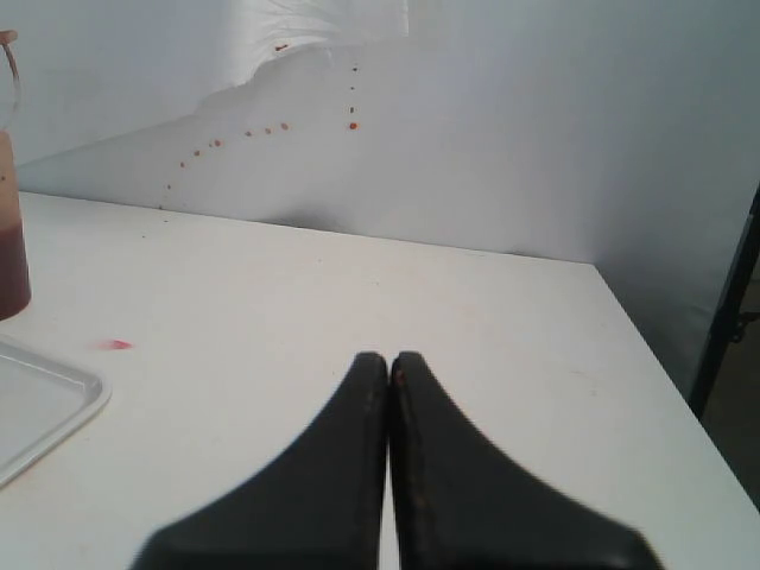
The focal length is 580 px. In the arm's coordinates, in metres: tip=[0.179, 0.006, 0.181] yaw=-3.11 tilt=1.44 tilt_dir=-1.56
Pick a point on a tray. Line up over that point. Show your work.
Tray: pixel (49, 397)
Where the gripper would land: below the image
Offset right in the image ≈ -0.201 m
Offset up in the image ≈ 0.229 m
Image right, in the arm's axes = (cos(yaw), sin(yaw)) = (cos(-3.11), sin(-3.11)) = (-1.000, -0.032)
Image up, in the arm's axes = (-sin(yaw), cos(yaw)) = (0.032, -1.000)
Move = offset right * image right + offset up * image up = -0.201 * (-1.000, -0.032) + 0.229 * (0.032, -1.000) = (0.208, -0.223) m
New position = tip + move = (0.179, 0.006) + (0.208, -0.223) = (0.387, -0.217) m
Distance to move = sqrt(0.208^2 + (-0.223)^2) = 0.305 m
Already lined up (within 0.02 m)? 0.305 >= 0.02, so no
